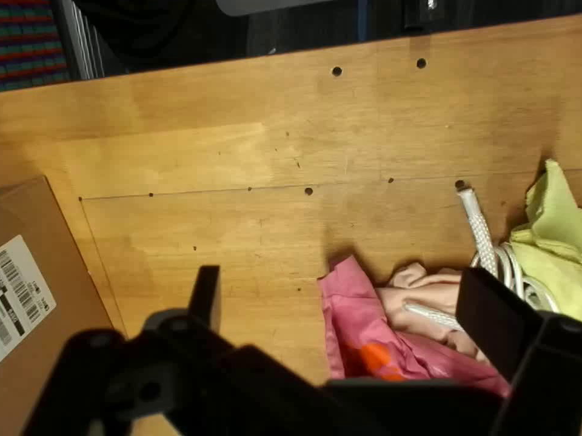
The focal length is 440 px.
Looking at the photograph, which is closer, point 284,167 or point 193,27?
point 284,167

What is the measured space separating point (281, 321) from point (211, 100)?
0.979 ft

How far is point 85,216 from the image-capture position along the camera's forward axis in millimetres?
573

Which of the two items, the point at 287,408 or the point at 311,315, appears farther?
the point at 311,315

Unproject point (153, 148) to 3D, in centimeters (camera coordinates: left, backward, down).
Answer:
(16.4, -52.0, -8.3)

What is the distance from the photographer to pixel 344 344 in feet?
1.715

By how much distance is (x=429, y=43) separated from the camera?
434 mm

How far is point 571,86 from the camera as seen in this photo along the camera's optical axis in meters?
0.432

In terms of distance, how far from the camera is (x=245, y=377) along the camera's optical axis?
0.087 m

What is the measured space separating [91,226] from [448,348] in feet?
1.522

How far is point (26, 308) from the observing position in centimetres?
48.6

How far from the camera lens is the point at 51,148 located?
54.0 centimetres

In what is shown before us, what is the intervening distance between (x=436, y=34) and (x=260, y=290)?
354mm

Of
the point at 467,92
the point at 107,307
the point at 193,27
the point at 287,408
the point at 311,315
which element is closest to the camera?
the point at 287,408

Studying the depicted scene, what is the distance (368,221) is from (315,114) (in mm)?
137

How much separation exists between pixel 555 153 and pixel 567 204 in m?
0.053

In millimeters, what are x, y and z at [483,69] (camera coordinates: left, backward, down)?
(-181, -437, -141)

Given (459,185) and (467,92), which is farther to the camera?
(459,185)

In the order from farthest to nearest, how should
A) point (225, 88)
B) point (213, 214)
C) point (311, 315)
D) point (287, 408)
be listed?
1. point (311, 315)
2. point (213, 214)
3. point (225, 88)
4. point (287, 408)

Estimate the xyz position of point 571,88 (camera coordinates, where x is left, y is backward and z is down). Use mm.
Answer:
(-257, -433, -120)

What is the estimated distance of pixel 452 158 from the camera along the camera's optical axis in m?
0.475

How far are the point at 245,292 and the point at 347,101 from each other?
10.85 inches

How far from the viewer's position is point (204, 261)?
57.5 centimetres
